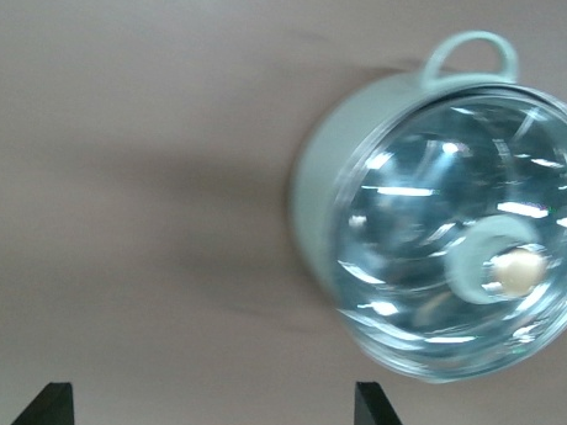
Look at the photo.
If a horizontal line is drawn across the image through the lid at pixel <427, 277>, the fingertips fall below it.
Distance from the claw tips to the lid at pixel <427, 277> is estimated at 11 inches.
